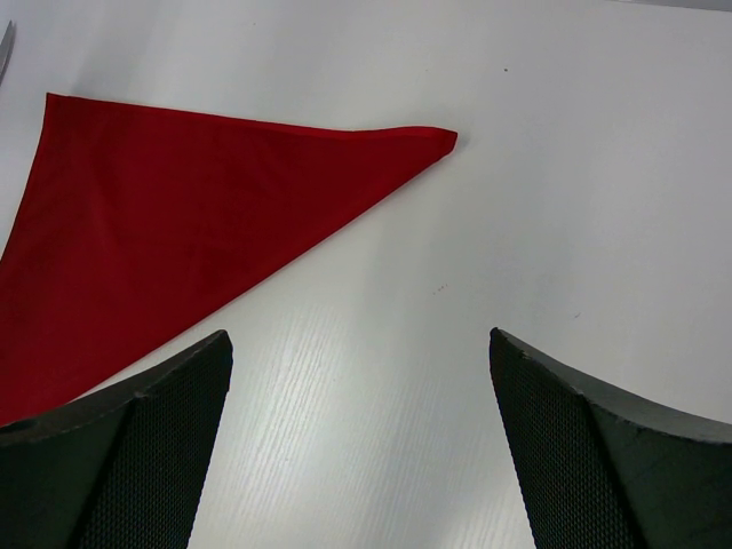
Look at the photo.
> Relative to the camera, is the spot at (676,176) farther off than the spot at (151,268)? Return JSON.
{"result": false}
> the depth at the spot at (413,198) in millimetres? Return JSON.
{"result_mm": 388}
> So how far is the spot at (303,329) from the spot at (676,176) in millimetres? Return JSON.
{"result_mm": 322}
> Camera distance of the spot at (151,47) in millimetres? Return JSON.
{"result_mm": 492}
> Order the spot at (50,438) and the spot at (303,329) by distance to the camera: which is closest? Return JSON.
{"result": "spot at (50,438)"}
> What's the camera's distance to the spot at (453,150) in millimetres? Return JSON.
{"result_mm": 386}
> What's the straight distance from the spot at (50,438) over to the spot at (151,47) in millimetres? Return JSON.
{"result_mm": 543}
